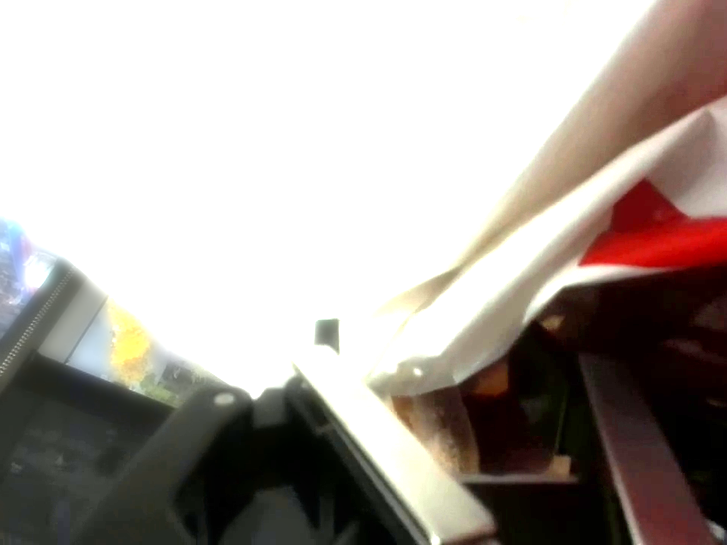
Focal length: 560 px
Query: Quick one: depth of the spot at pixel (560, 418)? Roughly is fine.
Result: 138 mm
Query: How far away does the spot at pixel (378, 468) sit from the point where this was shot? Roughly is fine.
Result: 87 mm
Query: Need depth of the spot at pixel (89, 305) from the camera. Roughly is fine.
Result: 1060 mm
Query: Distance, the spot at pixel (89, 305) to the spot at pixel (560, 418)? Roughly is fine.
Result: 1093 mm
